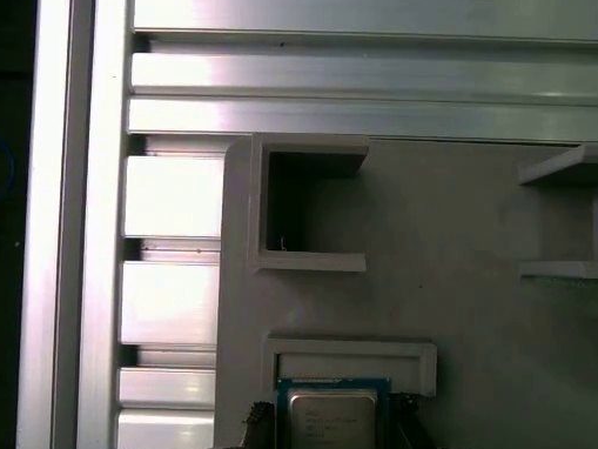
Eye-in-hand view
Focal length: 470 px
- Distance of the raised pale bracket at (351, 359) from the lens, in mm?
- 157 millimeters
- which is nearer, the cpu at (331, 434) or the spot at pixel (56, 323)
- the cpu at (331, 434)
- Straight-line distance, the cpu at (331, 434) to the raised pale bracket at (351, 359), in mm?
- 25 millimeters
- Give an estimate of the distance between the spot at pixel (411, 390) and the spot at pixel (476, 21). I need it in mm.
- 140 millimeters
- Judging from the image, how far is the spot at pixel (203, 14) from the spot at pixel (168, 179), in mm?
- 66 millimeters
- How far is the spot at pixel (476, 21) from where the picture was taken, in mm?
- 180 millimeters
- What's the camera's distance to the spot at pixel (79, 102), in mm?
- 182 millimeters
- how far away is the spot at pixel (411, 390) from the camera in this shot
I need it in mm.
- 157 millimeters
